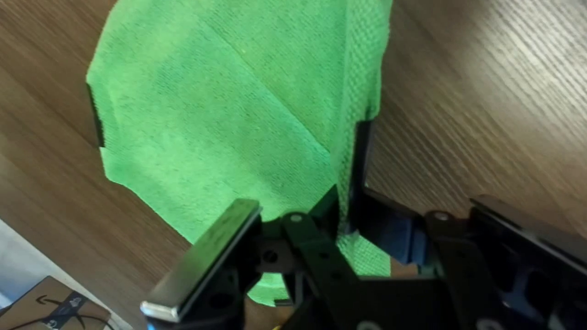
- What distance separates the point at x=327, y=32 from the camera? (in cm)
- 20.0 centimeters.
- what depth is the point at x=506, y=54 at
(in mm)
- 199 millimeters.
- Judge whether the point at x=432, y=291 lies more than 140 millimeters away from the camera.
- No.
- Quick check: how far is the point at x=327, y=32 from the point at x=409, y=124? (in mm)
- 81 millimeters.
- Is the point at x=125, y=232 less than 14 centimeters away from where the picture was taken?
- No.
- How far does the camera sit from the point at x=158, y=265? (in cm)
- 32.0 centimeters.
